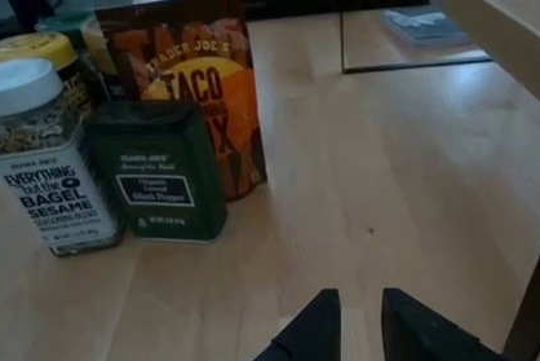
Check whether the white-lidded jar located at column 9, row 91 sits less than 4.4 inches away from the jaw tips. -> No
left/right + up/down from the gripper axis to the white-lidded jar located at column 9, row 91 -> Left 6.2 inches, up 2.0 inches
